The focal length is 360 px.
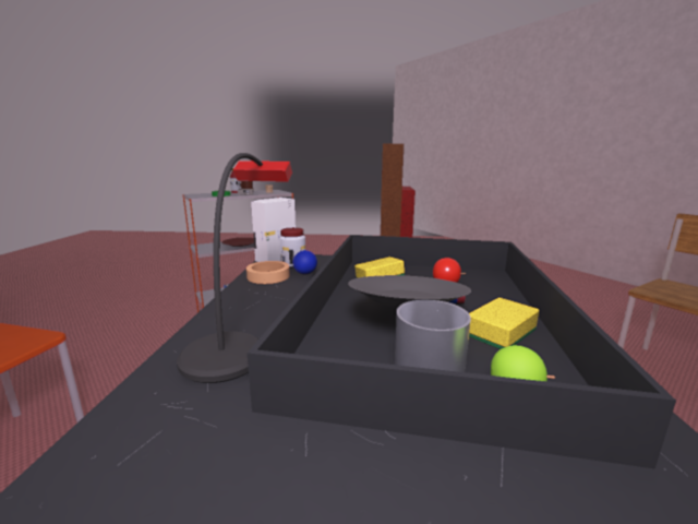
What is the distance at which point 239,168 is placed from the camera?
58.4 cm

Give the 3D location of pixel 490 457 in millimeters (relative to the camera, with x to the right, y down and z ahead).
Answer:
(135, 188, 345)

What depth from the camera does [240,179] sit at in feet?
1.96

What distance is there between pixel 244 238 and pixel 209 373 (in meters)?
1.93

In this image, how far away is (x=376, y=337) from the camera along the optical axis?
56.3 cm

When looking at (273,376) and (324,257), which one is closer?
(273,376)

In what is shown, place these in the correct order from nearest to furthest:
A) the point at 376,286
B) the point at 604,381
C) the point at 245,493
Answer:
the point at 245,493 < the point at 604,381 < the point at 376,286

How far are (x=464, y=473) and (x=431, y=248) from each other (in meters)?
0.63

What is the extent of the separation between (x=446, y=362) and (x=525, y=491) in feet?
0.46

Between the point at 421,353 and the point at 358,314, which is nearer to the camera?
the point at 421,353

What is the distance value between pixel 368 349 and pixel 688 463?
0.35m

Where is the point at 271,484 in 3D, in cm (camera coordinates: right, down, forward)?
(-6.9, 19.5, 31.6)

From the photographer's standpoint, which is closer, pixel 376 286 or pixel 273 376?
pixel 273 376

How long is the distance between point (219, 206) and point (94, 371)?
6.836 ft

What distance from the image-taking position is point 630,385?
364 mm

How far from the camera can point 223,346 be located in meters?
0.50

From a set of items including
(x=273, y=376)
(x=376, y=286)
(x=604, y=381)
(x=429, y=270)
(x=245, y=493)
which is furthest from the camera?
(x=429, y=270)

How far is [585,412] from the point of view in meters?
0.33

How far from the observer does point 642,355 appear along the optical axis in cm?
218.4

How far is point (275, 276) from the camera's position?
0.81 m

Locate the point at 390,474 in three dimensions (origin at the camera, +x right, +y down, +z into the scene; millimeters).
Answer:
(38, 193, 327)

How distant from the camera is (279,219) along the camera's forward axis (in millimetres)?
935

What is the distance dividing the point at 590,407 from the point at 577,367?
0.573ft
